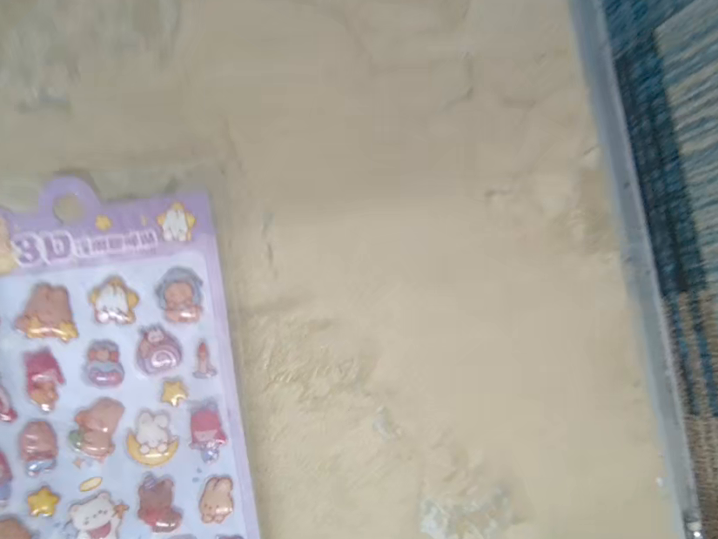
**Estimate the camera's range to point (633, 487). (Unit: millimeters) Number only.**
272

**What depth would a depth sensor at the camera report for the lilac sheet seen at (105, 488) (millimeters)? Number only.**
187

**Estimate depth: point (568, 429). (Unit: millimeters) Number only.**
263

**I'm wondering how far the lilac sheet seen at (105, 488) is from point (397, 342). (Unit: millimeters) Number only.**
120

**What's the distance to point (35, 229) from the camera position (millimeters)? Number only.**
194

